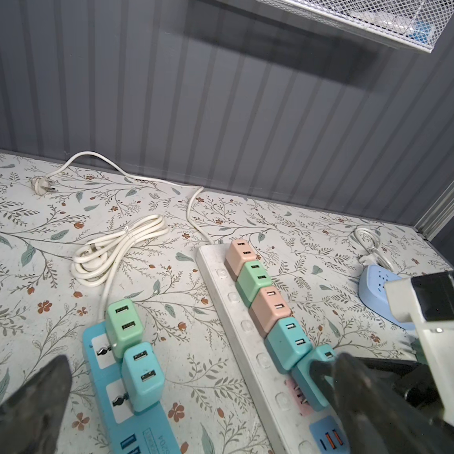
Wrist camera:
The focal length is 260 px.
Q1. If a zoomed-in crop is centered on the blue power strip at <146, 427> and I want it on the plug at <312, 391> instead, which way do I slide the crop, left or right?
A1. right

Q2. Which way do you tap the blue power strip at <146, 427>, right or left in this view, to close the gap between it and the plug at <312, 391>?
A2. right

